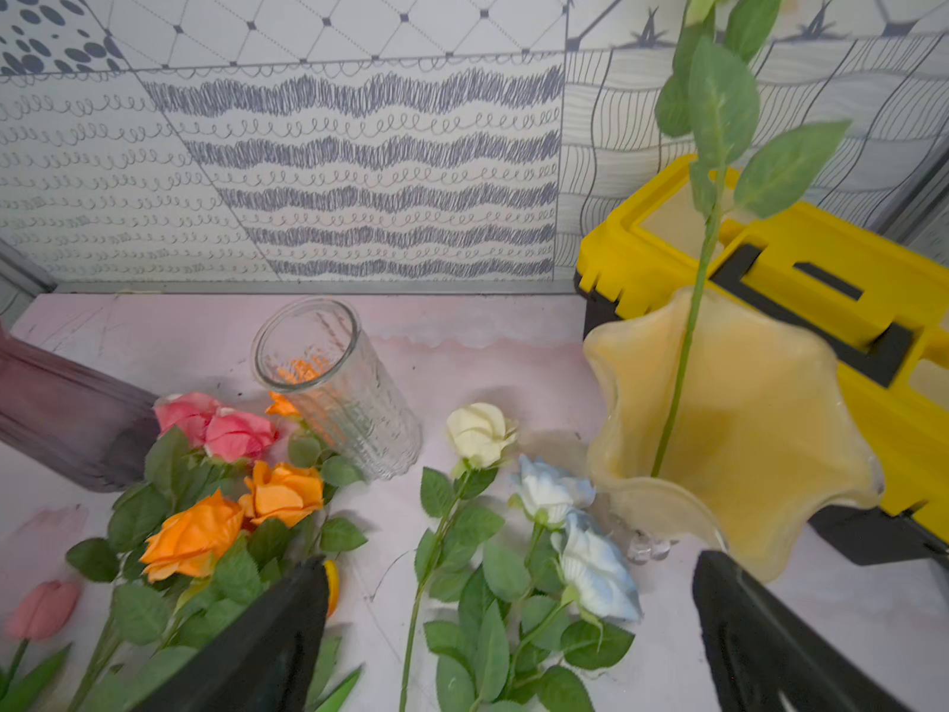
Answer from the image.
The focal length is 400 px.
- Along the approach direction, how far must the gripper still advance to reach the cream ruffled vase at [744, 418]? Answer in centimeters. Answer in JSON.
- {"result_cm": 15.8}
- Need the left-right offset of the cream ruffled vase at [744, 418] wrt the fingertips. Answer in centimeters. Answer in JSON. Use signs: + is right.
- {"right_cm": 15.8}
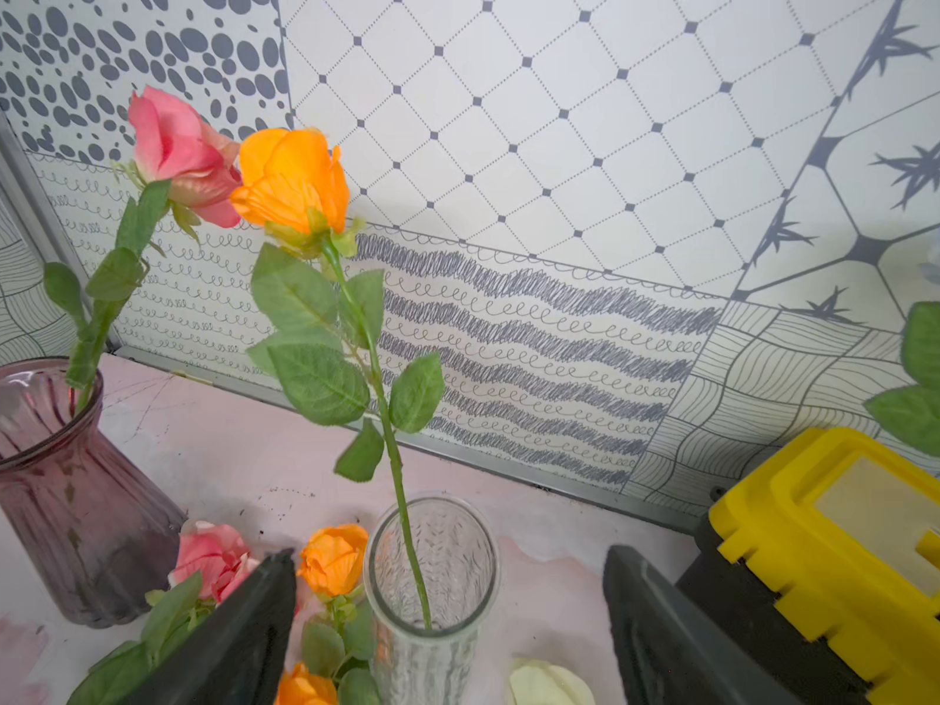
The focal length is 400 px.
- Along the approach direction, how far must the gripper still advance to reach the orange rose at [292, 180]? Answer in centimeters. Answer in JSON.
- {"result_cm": 15.3}
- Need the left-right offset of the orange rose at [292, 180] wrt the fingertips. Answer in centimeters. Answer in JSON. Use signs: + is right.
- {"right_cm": -8.1}
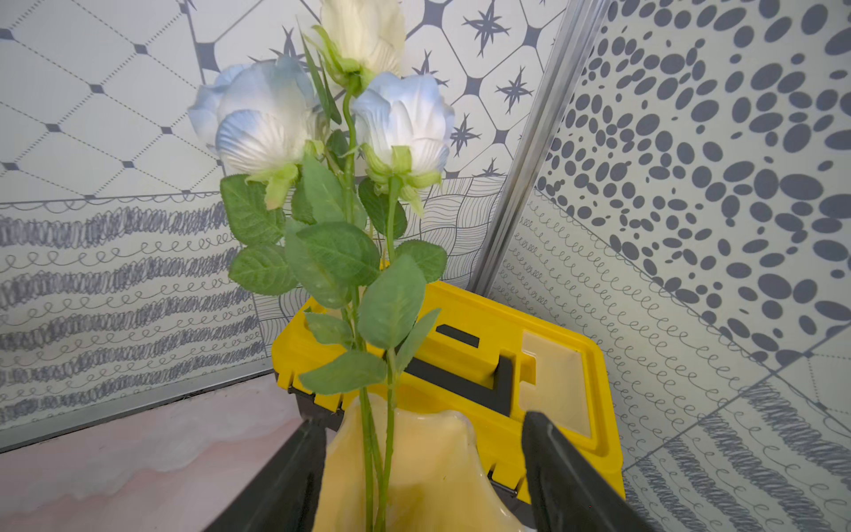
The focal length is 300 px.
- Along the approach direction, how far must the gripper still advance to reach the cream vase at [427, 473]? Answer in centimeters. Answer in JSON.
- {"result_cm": 7.6}
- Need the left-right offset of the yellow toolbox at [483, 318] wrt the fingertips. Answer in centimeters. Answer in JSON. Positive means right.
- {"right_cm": 7.2}
